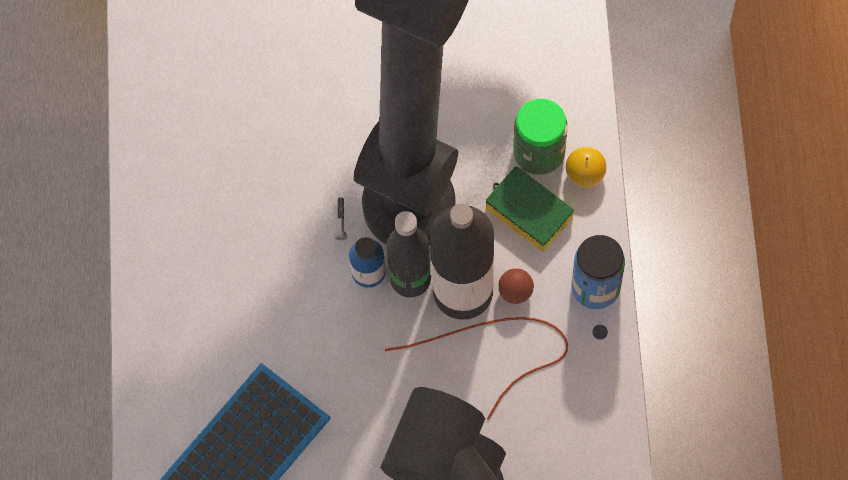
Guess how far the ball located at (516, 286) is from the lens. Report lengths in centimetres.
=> Approximately 329 centimeters.
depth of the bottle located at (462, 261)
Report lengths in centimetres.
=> Approximately 310 centimeters.
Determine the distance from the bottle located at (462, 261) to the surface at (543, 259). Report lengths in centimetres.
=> Approximately 28 centimeters.
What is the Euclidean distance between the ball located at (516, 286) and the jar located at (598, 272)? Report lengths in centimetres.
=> Approximately 14 centimeters.
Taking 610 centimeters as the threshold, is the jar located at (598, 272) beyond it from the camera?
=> No.
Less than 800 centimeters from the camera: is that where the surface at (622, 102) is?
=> Yes.
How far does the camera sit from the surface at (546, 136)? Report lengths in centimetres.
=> Approximately 329 centimeters.
